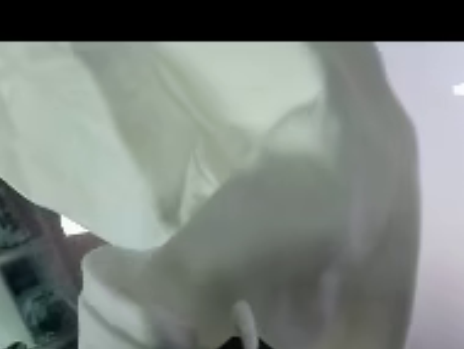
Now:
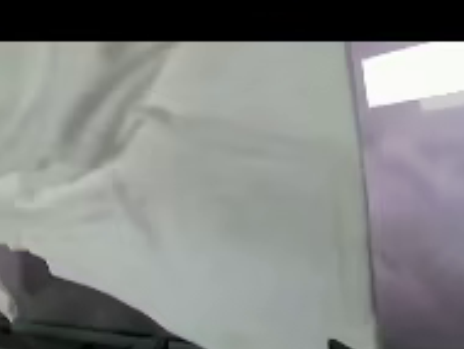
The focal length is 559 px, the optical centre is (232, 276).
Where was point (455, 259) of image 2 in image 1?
out of view
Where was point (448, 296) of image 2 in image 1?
out of view
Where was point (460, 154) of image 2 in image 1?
out of view
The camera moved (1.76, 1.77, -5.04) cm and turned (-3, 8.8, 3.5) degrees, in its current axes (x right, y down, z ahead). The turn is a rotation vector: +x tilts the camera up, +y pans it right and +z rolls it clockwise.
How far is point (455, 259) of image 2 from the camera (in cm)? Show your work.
Match in image 1: out of view, so can't triangulate
Depth ~ 21.5 cm
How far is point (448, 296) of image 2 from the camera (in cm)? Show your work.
Match in image 1: out of view, so can't triangulate
Depth ~ 22.6 cm
